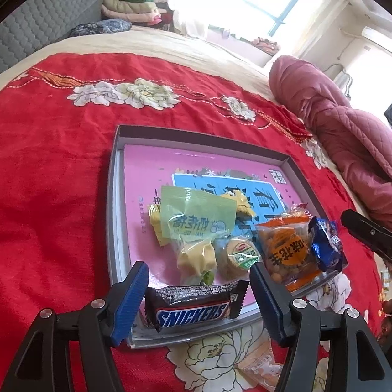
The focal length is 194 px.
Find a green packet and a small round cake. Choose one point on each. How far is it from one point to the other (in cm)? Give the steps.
Green packet: pixel (196, 216), depth ≈ 15.7 cm
Small round cake: pixel (238, 255), depth ≈ 16.8 cm
Gap across the image ≈ 5.1 cm
Depth gap = 16.8 − 15.7 = 1.1 cm
Straight-line distance = √(gap across the image² + depth gap²) = √(5.1² + 1.1²) = 5.2 cm
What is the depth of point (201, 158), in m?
0.260
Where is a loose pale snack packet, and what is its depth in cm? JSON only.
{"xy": [260, 367], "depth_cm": 13.1}
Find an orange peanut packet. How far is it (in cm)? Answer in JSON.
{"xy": [288, 251], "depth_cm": 18.6}
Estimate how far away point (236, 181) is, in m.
0.264
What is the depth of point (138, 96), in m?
0.285
